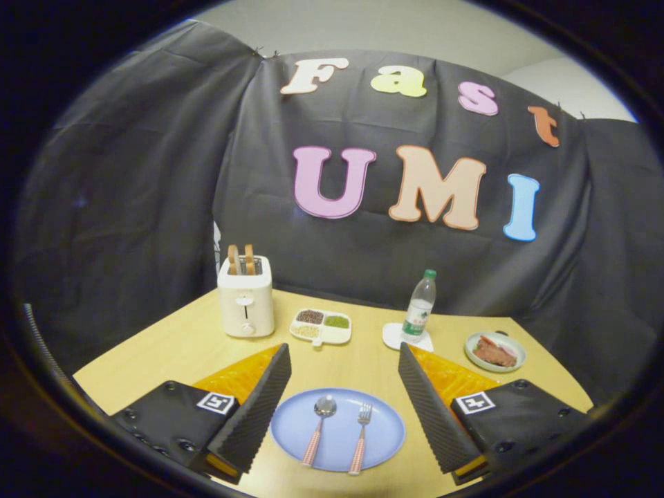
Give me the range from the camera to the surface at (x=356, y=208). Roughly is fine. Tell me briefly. Maybe 76 cm.
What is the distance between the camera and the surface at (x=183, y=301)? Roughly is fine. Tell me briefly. 84 cm or so.
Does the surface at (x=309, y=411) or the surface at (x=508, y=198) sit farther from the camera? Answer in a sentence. The surface at (x=508, y=198) sits farther back.
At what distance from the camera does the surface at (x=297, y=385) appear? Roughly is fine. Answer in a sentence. Its depth is about 35 cm.
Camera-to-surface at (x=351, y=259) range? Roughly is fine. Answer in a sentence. I'd say 81 cm.
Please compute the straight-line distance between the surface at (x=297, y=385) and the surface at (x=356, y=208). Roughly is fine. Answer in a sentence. The distance is about 63 cm.
